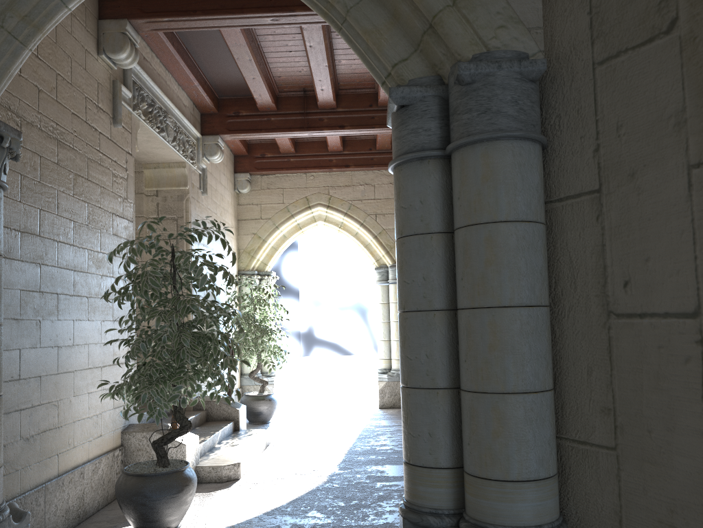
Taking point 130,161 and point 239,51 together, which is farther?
point 239,51

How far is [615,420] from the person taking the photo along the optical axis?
1579 millimetres

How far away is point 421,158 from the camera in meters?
1.84

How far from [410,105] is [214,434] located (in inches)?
140

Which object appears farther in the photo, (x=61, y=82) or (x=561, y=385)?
(x=61, y=82)

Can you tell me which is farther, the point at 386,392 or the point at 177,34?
the point at 386,392

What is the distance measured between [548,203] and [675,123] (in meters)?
0.43

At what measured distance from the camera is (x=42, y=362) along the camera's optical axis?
2977 mm

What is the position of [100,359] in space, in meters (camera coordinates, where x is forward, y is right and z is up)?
(3.62, -1.49, -0.40)

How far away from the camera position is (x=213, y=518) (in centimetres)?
329

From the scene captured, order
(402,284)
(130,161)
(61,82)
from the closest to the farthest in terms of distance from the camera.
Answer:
(402,284) < (61,82) < (130,161)

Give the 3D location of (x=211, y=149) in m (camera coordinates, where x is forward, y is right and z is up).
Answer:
(5.99, -1.38, 1.40)

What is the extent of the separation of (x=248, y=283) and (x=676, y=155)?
5.81 m

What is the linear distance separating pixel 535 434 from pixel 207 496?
8.72 feet

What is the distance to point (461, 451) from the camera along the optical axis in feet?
5.89

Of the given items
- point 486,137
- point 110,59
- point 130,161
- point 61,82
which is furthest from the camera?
point 130,161

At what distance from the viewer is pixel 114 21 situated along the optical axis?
3.72 m

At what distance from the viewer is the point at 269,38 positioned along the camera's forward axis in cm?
488

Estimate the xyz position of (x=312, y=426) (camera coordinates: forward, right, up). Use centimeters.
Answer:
(623, -40, -137)

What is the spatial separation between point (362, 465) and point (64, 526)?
204 centimetres

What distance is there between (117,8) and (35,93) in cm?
108

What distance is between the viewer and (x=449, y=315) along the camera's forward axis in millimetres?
1810

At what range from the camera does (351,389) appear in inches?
384
